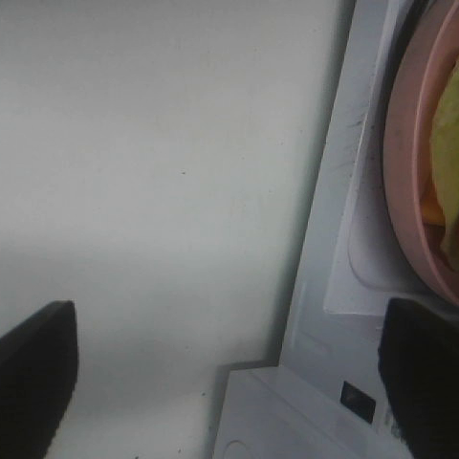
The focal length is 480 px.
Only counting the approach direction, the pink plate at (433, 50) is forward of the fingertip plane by 0.132 meters.
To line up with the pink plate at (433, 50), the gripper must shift right.
